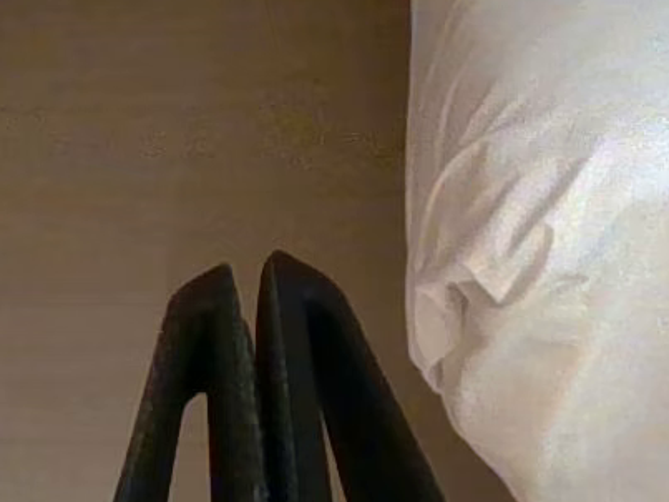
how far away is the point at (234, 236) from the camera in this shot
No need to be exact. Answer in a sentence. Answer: The distance from the camera to the point at (234, 236) is 47 inches.
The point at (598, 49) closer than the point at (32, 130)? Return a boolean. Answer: true
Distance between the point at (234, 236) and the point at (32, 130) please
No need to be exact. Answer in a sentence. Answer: A string stretched from the point at (234, 236) to the point at (32, 130) would measure 13 inches.
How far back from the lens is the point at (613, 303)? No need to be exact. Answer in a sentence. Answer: Relative to the camera, the point at (613, 303) sits at a depth of 19 inches.
